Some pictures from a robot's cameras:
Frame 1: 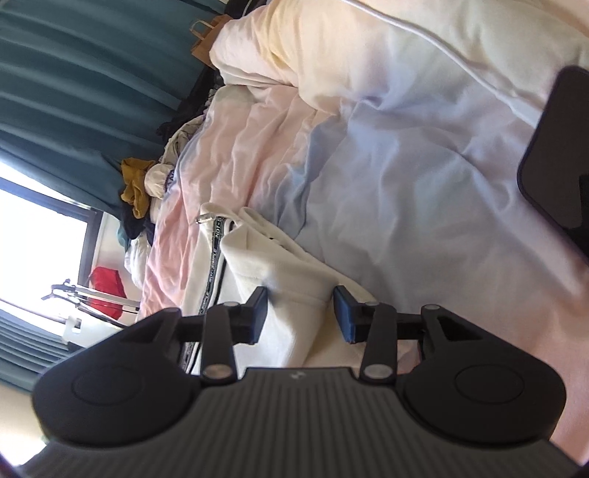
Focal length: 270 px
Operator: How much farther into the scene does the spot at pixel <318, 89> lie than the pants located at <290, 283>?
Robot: 0.096 metres behind.
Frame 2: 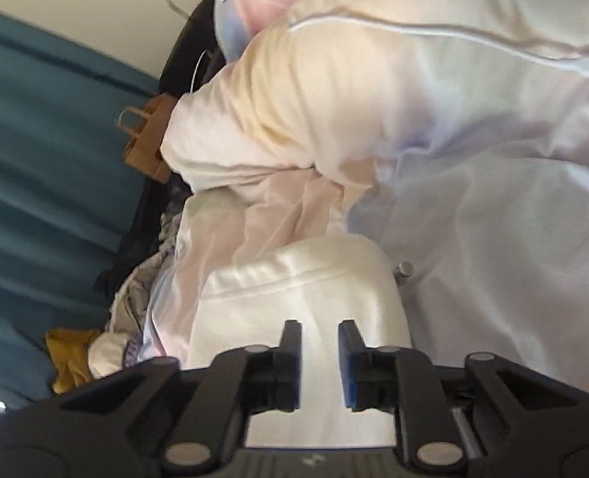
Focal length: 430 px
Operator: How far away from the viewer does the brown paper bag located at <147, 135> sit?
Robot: Maybe 1.383 metres.
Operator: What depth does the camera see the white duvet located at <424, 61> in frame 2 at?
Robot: Approximately 0.207 metres.
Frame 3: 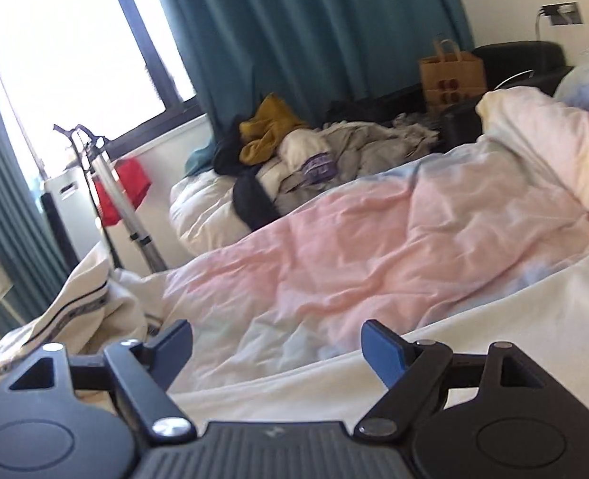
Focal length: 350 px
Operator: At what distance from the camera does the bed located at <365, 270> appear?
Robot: Estimated at 0.423 metres.
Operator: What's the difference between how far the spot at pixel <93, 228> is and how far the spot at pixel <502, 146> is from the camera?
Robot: About 0.567 metres.
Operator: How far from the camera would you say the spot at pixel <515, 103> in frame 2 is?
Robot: The depth is 0.188 metres.
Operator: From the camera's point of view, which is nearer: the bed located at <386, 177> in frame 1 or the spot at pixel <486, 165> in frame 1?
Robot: The spot at pixel <486, 165> in frame 1 is closest.
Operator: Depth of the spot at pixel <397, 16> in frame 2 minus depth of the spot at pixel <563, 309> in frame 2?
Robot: The spot at pixel <397, 16> in frame 2 sits 0.055 metres further back.
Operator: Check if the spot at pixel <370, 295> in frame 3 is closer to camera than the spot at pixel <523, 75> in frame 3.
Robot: Yes
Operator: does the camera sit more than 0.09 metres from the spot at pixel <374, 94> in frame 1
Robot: Yes
